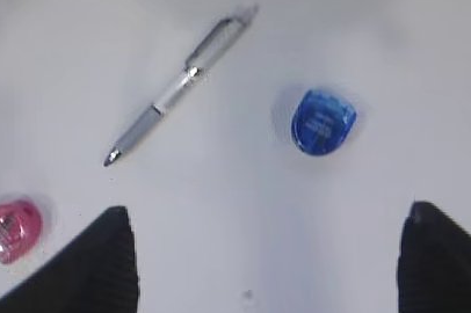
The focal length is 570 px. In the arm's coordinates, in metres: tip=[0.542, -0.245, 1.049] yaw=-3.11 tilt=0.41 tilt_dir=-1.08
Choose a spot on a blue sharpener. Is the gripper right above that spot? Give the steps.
Blue sharpener: at (320, 121)
Spot straight below the gripper: (328, 117)
Error right in the image ≈ -0.004 m
Error up in the image ≈ -0.002 m
Image right, in the arm's axes = (cos(yaw), sin(yaw)) = (cos(-3.11), sin(-3.11)) = (-1.000, -0.032)
Image up, in the arm's axes = (-sin(yaw), cos(yaw)) = (0.032, -1.000)
Move = error right × image right + error up × image up = -0.004 × (-1.000, -0.032) + (-0.002) × (0.032, -1.000) = (0.004, 0.002) m
Target = tip + move = (0.542, -0.245) + (0.004, 0.002) = (0.546, -0.243) m
Length of the move = √(0.004² + 0.002²) = 0.004 m
Lined up (within 0.02 m)? 0.004 < 0.02, so yes
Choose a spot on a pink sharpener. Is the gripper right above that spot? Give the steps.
Pink sharpener: at (9, 230)
Spot straight below the gripper: (328, 117)
Error right in the image ≈ -0.217 m
Error up in the image ≈ -0.078 m
Image right, in the arm's axes = (cos(yaw), sin(yaw)) = (cos(-3.11), sin(-3.11)) = (-1.000, -0.032)
Image up, in the arm's axes = (-sin(yaw), cos(yaw)) = (0.032, -1.000)
Move = error right × image right + error up × image up = -0.217 × (-1.000, -0.032) + (-0.078) × (0.032, -1.000) = (0.215, 0.085) m
Target = tip + move = (0.542, -0.245) + (0.215, 0.085) = (0.757, -0.160) m
Length of the move = √(0.215² + 0.085²) = 0.231 m
Lined up (within 0.02 m)? 0.231 ≥ 0.02, so no
